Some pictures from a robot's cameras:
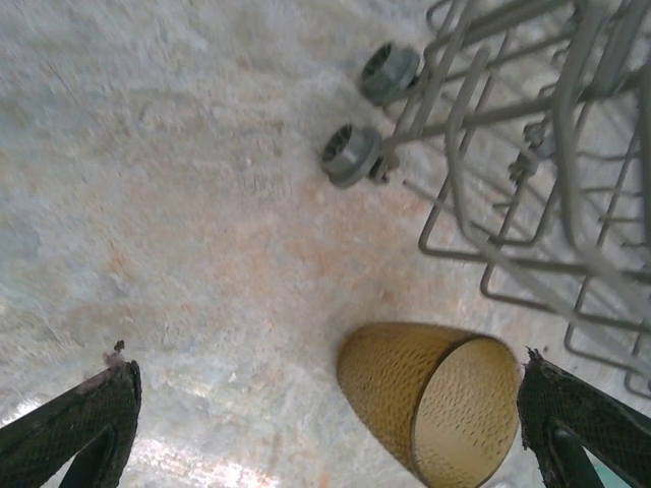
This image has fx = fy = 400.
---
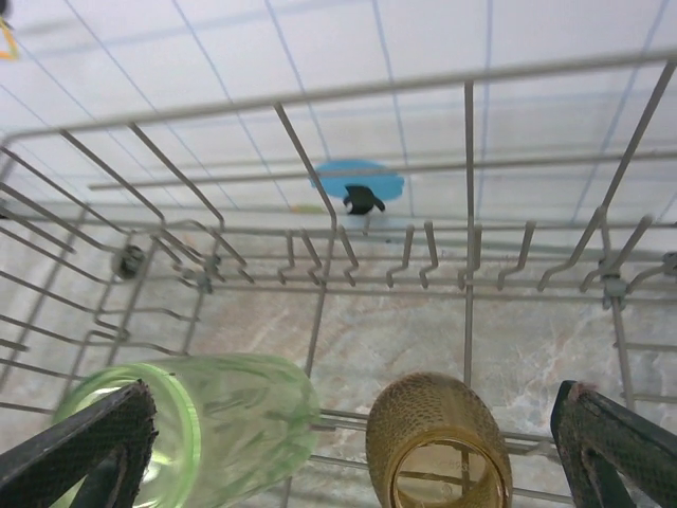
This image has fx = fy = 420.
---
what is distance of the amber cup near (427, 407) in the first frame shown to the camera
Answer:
165 mm
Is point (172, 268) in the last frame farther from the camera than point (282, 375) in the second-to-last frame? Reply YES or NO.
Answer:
YES
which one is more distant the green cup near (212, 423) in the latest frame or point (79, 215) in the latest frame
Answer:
point (79, 215) in the latest frame
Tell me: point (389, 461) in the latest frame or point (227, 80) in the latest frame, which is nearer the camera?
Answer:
point (389, 461) in the latest frame
